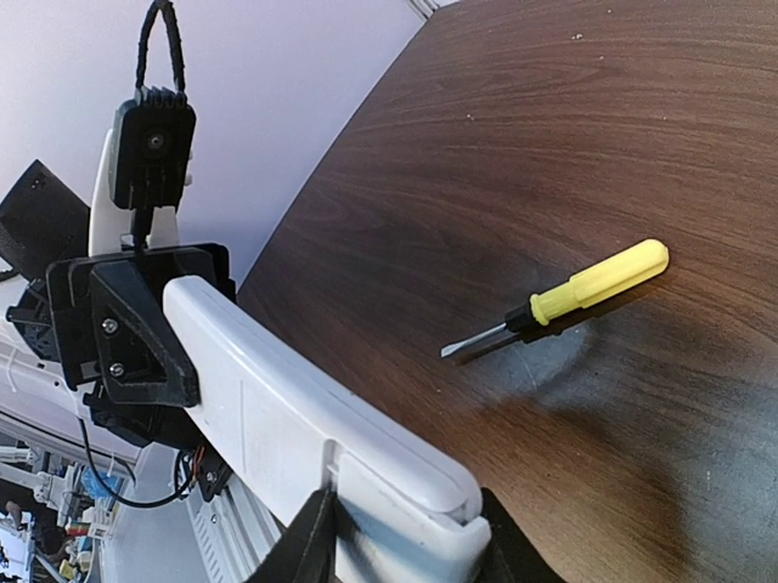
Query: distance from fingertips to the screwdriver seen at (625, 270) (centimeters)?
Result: Approx. 16.7 centimeters
